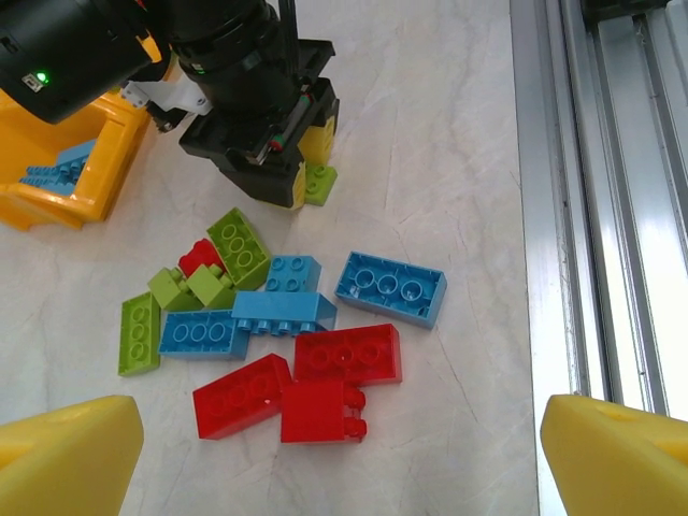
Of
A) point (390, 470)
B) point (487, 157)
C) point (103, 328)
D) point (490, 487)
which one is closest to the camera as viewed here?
point (490, 487)

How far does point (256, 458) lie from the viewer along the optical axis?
26.9 cm

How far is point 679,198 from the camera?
247mm

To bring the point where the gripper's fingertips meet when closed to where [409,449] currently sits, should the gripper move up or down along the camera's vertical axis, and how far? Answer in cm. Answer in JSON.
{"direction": "down", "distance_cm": 7.4}

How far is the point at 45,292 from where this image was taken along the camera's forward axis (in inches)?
16.46

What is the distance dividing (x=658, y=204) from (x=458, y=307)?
5.19 inches

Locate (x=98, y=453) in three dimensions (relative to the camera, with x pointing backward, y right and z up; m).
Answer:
(-0.078, -0.045, -0.036)

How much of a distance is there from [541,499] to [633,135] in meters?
0.228

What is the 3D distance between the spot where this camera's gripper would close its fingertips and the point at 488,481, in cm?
17.0

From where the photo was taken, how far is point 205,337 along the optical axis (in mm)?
298

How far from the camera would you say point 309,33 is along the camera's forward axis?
44.1 cm

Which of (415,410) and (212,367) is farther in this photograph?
(212,367)

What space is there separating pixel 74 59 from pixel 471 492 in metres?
0.285

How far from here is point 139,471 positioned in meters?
0.296

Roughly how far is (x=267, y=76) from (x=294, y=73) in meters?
0.026

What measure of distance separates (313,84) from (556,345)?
21.4 cm

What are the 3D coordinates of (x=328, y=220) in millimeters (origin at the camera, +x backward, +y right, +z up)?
(-329, -7, 30)

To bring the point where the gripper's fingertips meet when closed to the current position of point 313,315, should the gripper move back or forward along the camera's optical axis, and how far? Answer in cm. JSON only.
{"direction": "forward", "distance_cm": 17.0}

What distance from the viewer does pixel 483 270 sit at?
26.8cm

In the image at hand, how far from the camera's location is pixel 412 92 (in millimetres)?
354

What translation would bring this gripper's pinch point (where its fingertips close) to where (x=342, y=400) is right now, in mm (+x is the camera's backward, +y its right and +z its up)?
(-141, 2, -43)

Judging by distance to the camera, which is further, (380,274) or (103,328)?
(103,328)

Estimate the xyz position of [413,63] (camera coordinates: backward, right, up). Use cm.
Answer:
(-36.7, 6.6, 17.1)

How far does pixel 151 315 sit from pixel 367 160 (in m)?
0.213

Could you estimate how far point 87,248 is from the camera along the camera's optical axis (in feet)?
1.388

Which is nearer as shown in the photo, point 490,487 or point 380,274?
point 490,487

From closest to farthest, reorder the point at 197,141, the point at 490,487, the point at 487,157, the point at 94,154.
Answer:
the point at 490,487 → the point at 197,141 → the point at 487,157 → the point at 94,154
